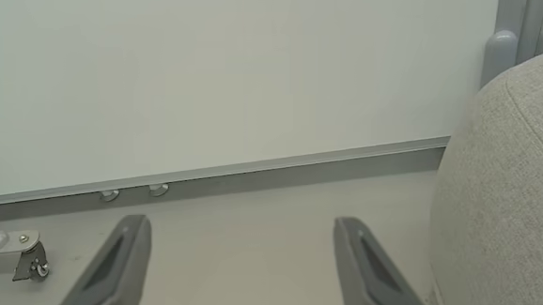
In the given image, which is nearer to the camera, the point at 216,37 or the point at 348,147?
the point at 216,37

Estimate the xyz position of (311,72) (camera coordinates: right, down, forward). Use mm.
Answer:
(54, -109, 661)

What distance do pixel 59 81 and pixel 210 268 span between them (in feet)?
1.181

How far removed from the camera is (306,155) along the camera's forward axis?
2.435ft

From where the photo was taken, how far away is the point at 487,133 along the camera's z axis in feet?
1.200

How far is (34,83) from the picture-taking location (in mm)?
664

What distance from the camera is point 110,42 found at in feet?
2.068

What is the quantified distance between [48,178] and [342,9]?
553 mm

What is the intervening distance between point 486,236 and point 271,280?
14.50 inches

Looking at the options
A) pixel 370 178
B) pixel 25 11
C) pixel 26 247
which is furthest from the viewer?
pixel 370 178

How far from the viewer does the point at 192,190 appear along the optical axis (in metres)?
0.838

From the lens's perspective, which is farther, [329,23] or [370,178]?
[370,178]

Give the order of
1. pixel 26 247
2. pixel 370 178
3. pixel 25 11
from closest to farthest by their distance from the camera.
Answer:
pixel 25 11 → pixel 26 247 → pixel 370 178

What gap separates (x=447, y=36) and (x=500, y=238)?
38.4cm

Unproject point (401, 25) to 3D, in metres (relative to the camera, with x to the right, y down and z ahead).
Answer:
(0.165, -0.161, 0.623)

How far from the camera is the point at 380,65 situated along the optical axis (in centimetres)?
65.5

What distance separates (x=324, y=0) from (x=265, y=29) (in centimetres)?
8.2

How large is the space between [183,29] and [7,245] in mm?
443

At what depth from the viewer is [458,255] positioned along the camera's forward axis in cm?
38.0

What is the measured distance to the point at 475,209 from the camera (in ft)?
1.157

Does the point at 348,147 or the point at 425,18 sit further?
the point at 348,147

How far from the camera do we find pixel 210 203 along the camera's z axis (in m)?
0.803

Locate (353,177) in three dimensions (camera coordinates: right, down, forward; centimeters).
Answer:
(13.8, 4.5, 79.7)
